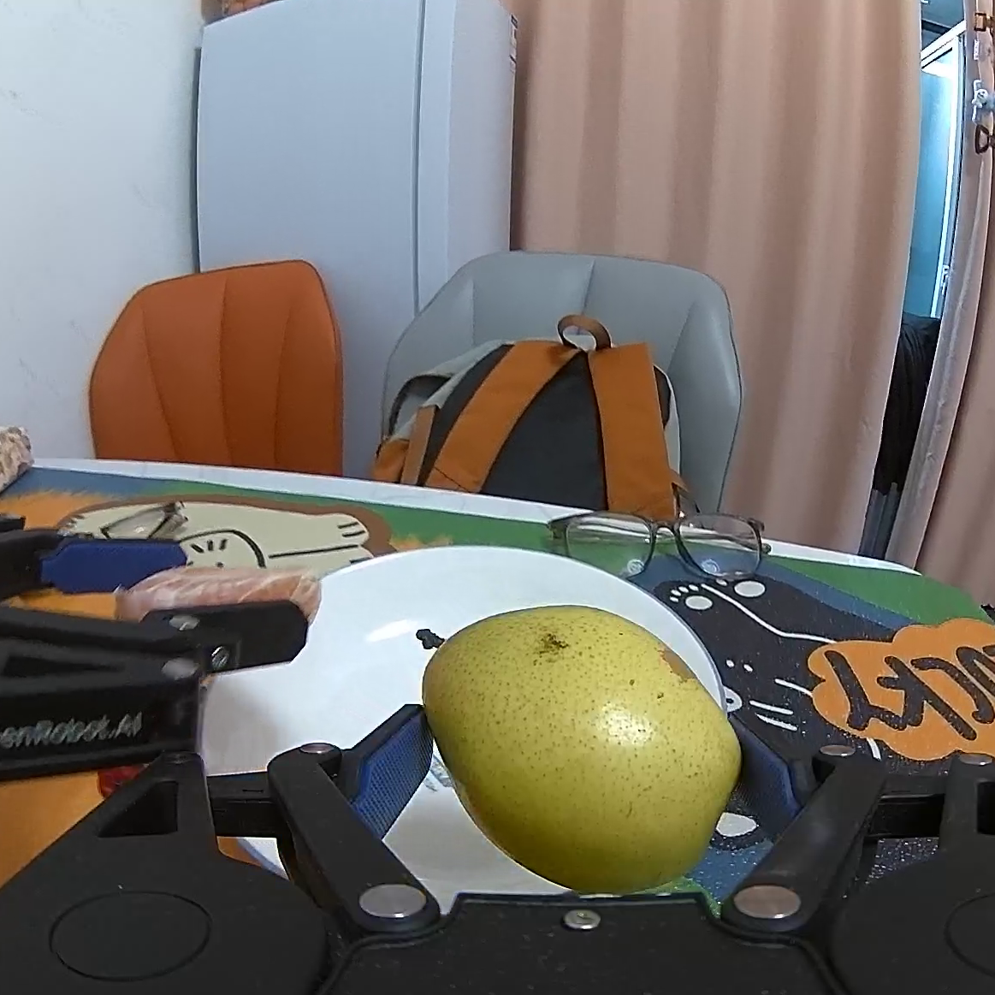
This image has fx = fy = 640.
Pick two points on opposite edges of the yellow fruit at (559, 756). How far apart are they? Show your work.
Actual span ≈ 5.1 cm
Endpoints: (460, 799), (708, 694)
Apparent span = √((708 - 460)² + (799 - 694)²) = 269 px
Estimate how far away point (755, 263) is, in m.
1.26
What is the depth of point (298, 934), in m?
0.05
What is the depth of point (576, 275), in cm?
80.7
